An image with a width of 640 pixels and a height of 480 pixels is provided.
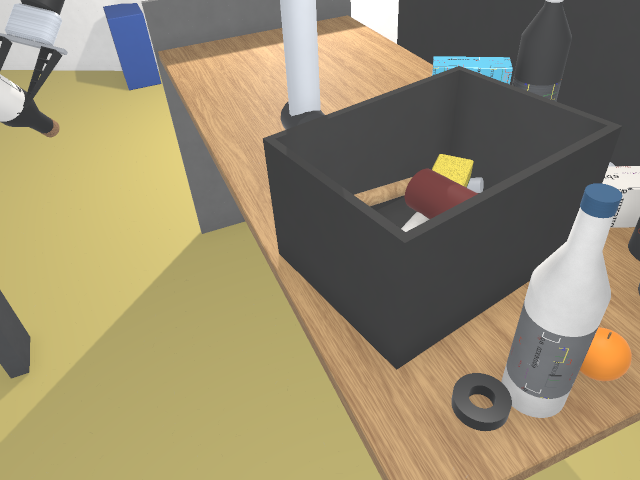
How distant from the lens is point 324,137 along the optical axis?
0.787 m

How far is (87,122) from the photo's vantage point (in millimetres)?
3097

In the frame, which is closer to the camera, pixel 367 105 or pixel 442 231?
pixel 442 231

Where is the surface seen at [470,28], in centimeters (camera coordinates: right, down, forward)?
(47.6, -66.9, 162.3)

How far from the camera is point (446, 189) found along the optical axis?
73.8cm

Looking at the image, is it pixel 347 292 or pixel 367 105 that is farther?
pixel 367 105

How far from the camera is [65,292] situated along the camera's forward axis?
1960 millimetres

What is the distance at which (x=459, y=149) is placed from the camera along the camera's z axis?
0.966m

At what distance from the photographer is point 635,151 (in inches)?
47.60

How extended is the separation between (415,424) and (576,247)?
0.934 feet

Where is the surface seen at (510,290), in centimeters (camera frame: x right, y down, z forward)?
(28.6, 7.6, 76.9)

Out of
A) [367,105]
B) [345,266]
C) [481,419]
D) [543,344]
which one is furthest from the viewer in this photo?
[367,105]

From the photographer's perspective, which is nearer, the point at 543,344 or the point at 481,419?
the point at 543,344

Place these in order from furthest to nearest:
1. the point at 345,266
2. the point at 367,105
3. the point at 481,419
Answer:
the point at 367,105, the point at 345,266, the point at 481,419

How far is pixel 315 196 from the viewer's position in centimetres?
67.2

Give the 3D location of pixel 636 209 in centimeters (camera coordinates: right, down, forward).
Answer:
(52.7, -5.1, 85.4)

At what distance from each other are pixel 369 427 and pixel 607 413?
286 mm

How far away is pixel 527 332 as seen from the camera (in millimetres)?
556

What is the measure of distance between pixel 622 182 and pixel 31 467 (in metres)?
1.597

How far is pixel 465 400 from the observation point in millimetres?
619

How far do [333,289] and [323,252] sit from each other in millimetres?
61

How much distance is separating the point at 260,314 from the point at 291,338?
0.530 feet

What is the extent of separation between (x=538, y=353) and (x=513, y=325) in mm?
178
